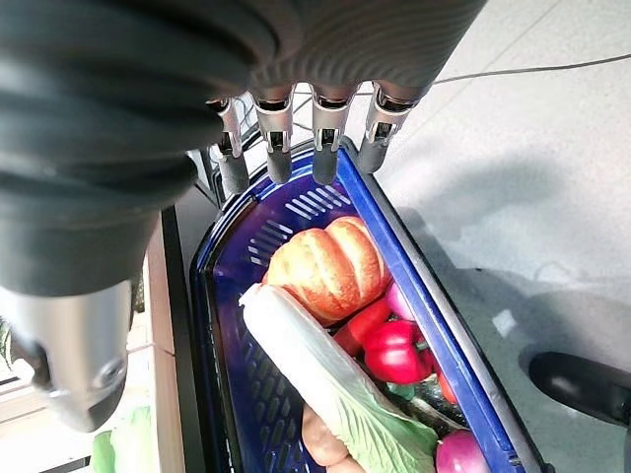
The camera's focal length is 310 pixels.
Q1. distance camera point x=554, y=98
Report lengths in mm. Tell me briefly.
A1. Maybe 572 mm.

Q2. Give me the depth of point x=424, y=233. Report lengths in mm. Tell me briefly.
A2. About 634 mm.

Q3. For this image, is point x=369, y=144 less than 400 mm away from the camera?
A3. yes

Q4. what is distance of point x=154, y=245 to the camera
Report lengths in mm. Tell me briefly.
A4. That's 446 mm.

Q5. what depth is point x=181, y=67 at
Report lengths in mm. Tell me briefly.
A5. Roughly 51 mm.

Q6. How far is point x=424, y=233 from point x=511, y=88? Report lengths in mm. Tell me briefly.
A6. That's roughly 320 mm.

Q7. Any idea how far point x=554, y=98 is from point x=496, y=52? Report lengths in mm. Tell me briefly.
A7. About 154 mm, straight-line.

